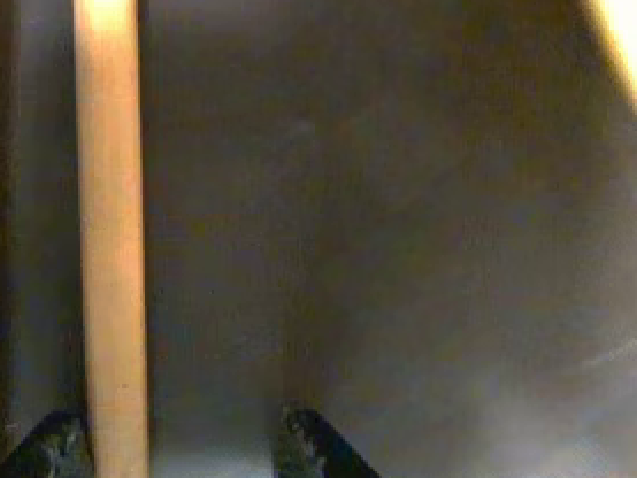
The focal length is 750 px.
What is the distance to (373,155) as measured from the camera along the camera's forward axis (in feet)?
0.30

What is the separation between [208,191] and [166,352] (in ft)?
0.07

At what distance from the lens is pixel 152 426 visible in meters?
0.10

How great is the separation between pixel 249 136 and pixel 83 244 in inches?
0.94

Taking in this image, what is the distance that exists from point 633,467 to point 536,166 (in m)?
0.04

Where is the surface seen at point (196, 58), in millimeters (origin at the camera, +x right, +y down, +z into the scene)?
(-15, -22, 87)

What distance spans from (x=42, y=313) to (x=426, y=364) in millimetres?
49

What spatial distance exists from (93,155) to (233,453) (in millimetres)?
43

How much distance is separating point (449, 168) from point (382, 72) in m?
0.01

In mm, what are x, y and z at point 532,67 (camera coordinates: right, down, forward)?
(24, -20, 93)

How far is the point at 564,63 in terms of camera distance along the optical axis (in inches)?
3.68

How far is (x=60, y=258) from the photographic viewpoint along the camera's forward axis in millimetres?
89

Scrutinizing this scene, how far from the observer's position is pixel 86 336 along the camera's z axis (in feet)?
0.29

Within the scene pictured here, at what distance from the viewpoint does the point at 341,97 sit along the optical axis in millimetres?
91

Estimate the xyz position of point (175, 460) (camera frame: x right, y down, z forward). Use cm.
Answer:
(-1.9, 2.9, 9.8)

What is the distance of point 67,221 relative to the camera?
0.09 m

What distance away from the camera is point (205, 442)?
0.10m

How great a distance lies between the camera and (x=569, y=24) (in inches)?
3.64
